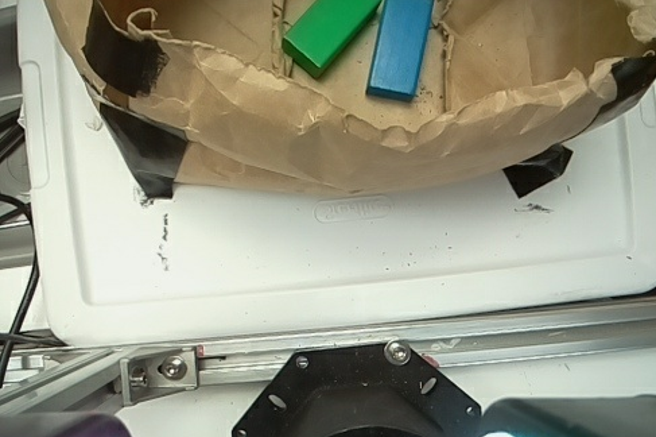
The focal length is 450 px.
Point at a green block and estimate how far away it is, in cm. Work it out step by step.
Location: (346, 6)
Edges: (312, 6), (350, 40)
Span in pixels = sqrt((350 - 312)^2 + (40 - 6)^2) = 51 px
True span ≈ 3.2 cm
Depth = focal length * true span / span in pixels = 450 * 3.2 / 51 = 28.2 cm
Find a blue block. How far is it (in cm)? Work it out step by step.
Location: (407, 15)
Edges: (377, 41), (423, 50)
Span in pixels = sqrt((423 - 377)^2 + (50 - 41)^2) = 47 px
True span ≈ 2.9 cm
Depth = focal length * true span / span in pixels = 450 * 2.9 / 47 = 27.8 cm
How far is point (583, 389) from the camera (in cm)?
27.2
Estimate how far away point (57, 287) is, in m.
0.27
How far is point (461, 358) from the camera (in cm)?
27.1
